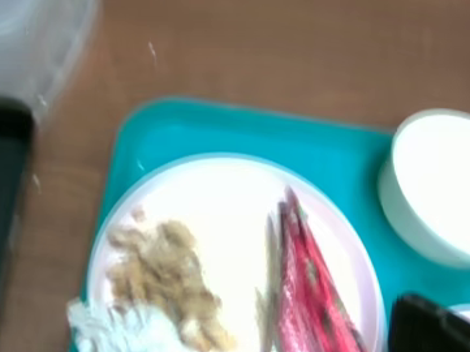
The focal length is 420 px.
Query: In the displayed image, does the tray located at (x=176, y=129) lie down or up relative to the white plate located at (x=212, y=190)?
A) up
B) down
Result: A
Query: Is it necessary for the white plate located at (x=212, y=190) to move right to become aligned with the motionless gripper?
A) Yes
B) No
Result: B
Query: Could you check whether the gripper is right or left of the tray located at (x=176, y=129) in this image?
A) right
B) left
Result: A
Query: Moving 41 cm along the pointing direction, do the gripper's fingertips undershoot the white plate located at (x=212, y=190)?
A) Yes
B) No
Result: B
